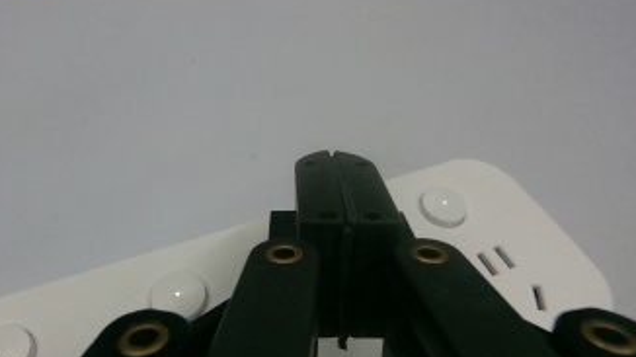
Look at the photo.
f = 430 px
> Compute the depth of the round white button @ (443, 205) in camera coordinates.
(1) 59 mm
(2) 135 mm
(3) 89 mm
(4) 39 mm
2
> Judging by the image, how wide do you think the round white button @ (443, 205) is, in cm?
1.5 cm
